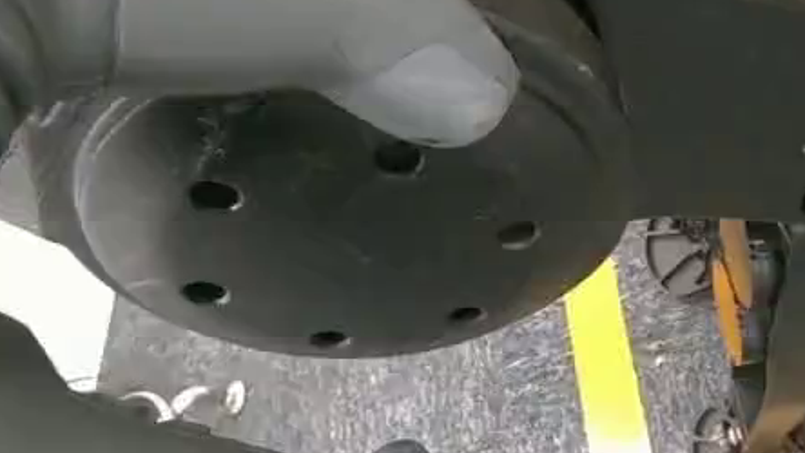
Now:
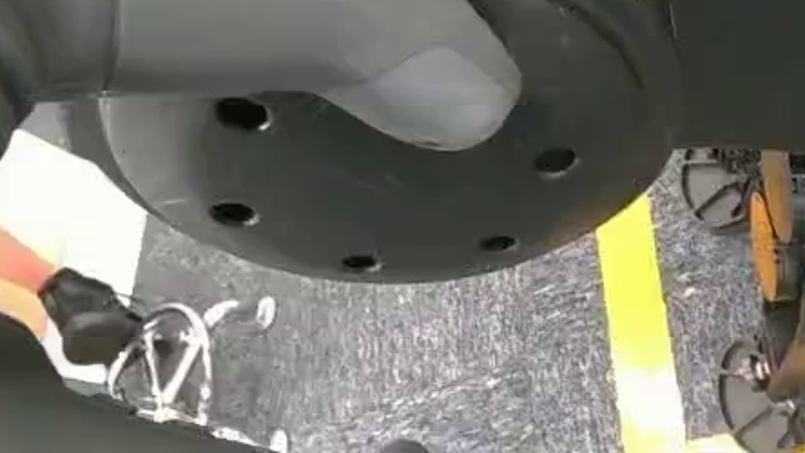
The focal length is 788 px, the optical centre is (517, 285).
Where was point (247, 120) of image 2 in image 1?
[219, 202]
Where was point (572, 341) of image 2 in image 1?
[545, 414]
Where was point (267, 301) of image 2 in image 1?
[236, 387]
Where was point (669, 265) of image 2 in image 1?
[638, 335]
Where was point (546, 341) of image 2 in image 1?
[520, 416]
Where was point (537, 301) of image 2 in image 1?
[509, 376]
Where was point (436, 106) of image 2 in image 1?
moved
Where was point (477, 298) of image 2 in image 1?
[449, 374]
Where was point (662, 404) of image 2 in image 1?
out of view
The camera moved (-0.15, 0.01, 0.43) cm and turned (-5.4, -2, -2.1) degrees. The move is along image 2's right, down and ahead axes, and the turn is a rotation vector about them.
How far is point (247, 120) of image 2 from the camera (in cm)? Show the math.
Same point in image 1: (219, 202)
Lens distortion: small
Corrected for the turn = (219, 202) rotated by (5.4, 2, 2.1) degrees = (250, 117)
Shift in x = 250 - 247 = 3 px, too small to triangulate
Estimated depth ≈ 11.4 cm
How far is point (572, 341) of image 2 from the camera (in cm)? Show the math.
Same point in image 1: (545, 414)
Lens distortion: small
Corrected for the turn = (545, 414) rotated by (5.4, 2, 2.1) degrees = (569, 340)
Shift in x = 569 - 572 = -3 px, too small to triangulate
Estimated depth ≈ 61.3 cm
